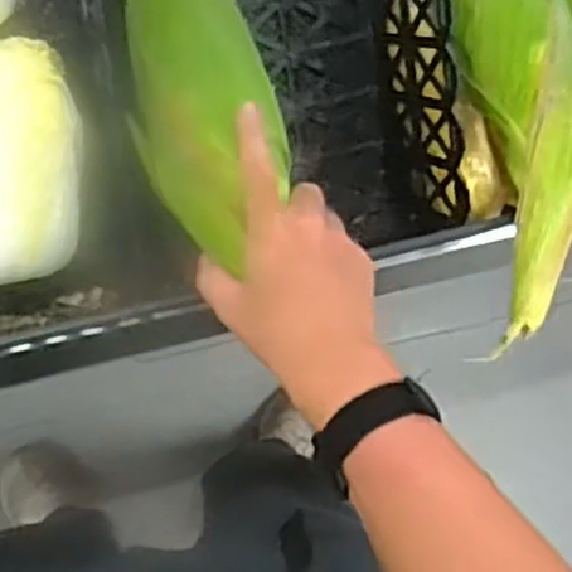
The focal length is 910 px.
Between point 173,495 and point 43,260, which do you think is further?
point 173,495

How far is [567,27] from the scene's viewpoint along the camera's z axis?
25.04 inches

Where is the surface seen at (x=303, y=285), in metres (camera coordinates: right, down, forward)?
(0.009, -0.001, 0.549)

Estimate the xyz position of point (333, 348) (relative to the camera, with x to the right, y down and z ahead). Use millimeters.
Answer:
(26, 36, 535)

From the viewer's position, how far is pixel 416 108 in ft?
2.328

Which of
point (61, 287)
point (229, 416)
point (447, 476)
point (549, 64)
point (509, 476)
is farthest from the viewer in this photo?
point (509, 476)

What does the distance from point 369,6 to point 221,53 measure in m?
0.201

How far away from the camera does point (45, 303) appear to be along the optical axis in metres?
0.721

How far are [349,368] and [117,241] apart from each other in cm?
27.0

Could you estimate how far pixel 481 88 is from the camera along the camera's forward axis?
25.95 inches

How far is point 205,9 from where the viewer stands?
588 mm

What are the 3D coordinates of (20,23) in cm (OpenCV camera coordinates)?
(-19.4, -19.3, 64.3)

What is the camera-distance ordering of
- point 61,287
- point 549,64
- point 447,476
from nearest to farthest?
1. point 447,476
2. point 549,64
3. point 61,287

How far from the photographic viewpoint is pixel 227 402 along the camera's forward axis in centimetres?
137.3

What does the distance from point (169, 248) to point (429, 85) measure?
23.2 cm

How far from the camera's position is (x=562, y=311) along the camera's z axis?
1558 mm

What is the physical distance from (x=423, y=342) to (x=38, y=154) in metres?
1.037

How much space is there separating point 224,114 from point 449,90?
0.576ft

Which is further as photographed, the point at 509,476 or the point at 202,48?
the point at 509,476

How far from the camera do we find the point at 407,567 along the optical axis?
460 mm

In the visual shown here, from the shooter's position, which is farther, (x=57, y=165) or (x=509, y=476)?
(x=509, y=476)

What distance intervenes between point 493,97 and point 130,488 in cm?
94.6

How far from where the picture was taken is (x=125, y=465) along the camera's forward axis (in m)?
1.393
